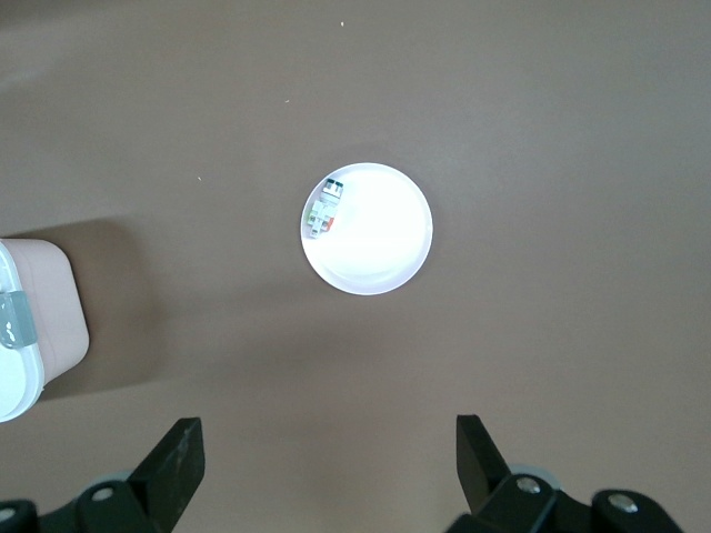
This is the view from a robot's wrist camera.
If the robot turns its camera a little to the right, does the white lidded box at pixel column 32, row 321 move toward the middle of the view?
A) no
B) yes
A
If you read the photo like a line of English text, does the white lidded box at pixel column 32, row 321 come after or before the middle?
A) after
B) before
B
